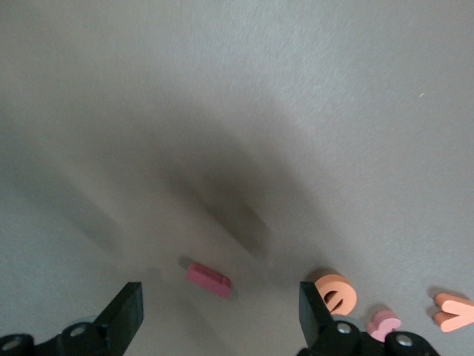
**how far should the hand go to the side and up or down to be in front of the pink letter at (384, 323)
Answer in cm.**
9.9 centimeters to the right / 2.5 centimeters down

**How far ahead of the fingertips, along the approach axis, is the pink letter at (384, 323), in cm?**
0.6 centimeters

